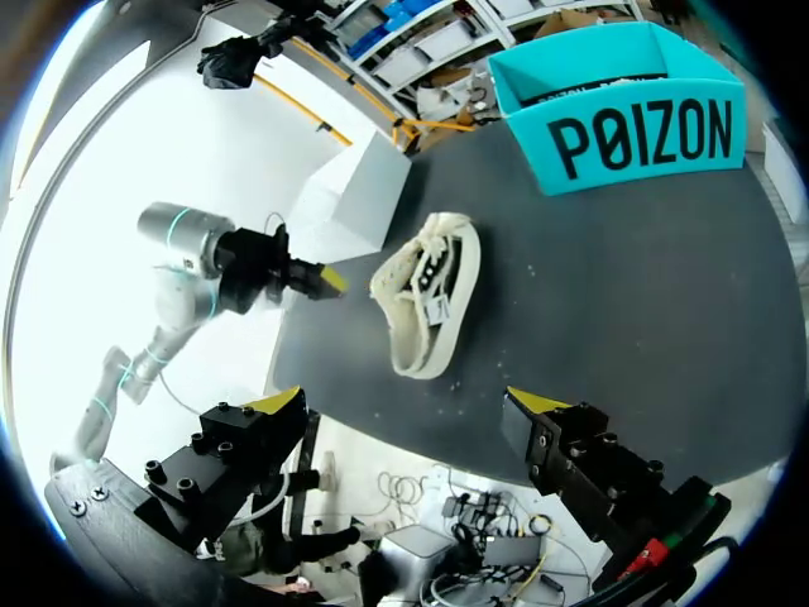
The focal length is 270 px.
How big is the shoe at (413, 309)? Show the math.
True size ≈ 23.9 cm
Endpoints: (394, 370), (446, 212)
Size in the image = √((446 − 394)² + (370 − 212)²) = 166 px
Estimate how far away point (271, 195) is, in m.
1.532
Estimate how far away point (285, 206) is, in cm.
161.3
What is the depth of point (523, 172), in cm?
39.3
